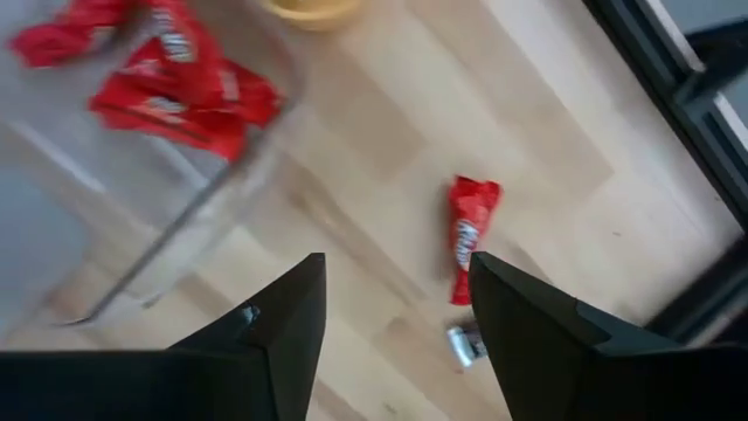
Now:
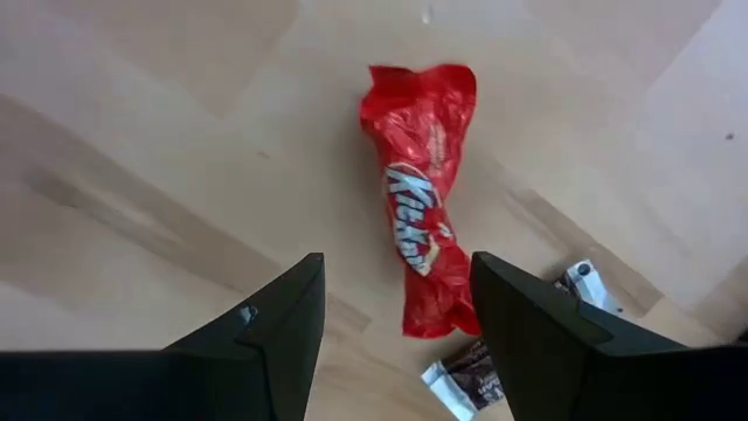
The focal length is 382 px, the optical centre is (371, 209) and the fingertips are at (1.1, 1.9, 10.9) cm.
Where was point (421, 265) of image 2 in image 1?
[466, 266]
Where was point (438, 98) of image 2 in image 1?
[485, 195]
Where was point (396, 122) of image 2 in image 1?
[465, 201]
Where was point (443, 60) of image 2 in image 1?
[488, 179]
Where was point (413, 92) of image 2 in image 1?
[474, 190]
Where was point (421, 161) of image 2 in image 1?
[474, 220]
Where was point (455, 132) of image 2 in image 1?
[490, 210]
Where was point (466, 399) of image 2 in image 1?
[470, 351]
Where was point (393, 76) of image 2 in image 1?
[465, 181]
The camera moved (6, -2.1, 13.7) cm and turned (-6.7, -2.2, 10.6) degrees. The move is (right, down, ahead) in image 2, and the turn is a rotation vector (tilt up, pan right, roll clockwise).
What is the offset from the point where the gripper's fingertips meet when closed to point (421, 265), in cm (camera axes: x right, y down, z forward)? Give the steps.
In image 1: (466, 266)
Lens distortion: small
With the camera's turn undone = (466, 266) rotated by (6.7, 2.2, -10.6) degrees = (486, 202)
Disparity in x = 486 - 421 = 65 px
Pixels from centre = 486 - 371 = 115 px
Depth = (focal length × move right - pixels from centre × move ahead) / disparity = (382 × 6 - 115 × 13.7) / 65 = (2292 - 1575.5) / 65 = 716.5 / 65 = 11.0 cm
Right of the camera = (x - centre x) × depth / focal length = (421 - 371) × 11.0 / 382 = 1.4 cm
Down from the camera = (y - centre y) × depth / focal length = (265 - 209) × 11.0 / 382 = 1.6 cm
From the fingertips = (right, down, depth) - fingertips = (1.4, 1.6, 11.0) - (1.1, 1.9, 10.9) = (0.3, -0.3, 0.1) cm
Between the fingers? yes
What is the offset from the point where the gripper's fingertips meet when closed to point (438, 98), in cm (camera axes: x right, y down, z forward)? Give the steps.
In image 1: (485, 195)
Lens distortion: small
With the camera's turn undone = (485, 195) rotated by (6.7, 2.2, -10.6) degrees = (494, 127)
Disparity in x = 494 - 438 = 56 px
Pixels from centre = 494 - 371 = 123 px
Depth = (focal length × move right - pixels from centre × move ahead) / disparity = (382 × 6 - 123 × 13.7) / 56 = (2292 - 1685.1) / 56 = 606.9 / 56 = 10.8 cm
Right of the camera = (x - centre x) × depth / focal length = (438 - 371) × 10.8 / 382 = 1.9 cm
Down from the camera = (y - centre y) × depth / focal length = (98 - 209) × 10.8 / 382 = -3.1 cm
From the fingertips = (right, down, depth) - fingertips = (1.9, -3.1, 10.8) - (1.1, 1.9, 10.9) = (0.8, -5.0, -0.1) cm
Between the fingers? no
